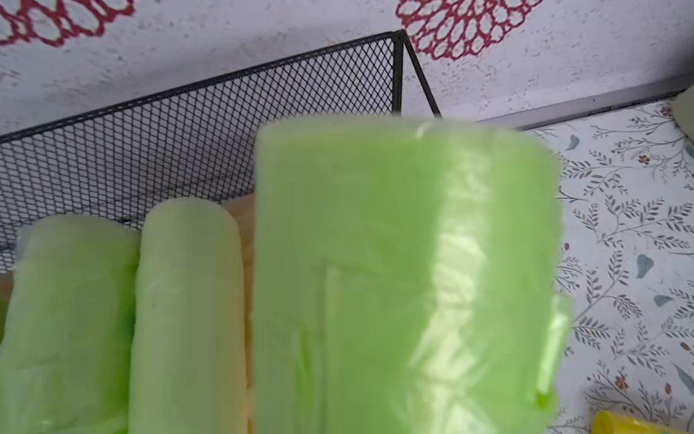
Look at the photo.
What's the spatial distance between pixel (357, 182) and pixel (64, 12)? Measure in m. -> roughly 0.35 meters
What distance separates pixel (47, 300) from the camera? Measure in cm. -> Estimated at 19 centimeters.
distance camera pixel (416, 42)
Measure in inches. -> It's about 15 inches away.
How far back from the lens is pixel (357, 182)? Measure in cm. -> About 5 centimeters from the camera.
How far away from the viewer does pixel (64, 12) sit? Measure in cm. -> It's roughly 31 centimeters from the lens.
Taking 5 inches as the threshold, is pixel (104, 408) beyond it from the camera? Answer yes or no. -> yes
